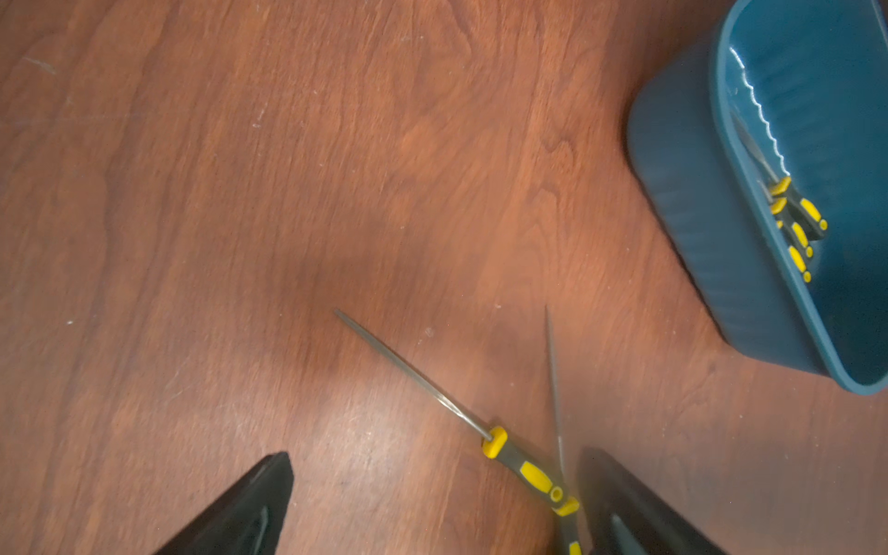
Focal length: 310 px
alignment offset from the tool axis to the blue storage box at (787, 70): 262 mm to the right and 116 mm up.
fingertips to the blue storage box along approach axis: 213 mm.
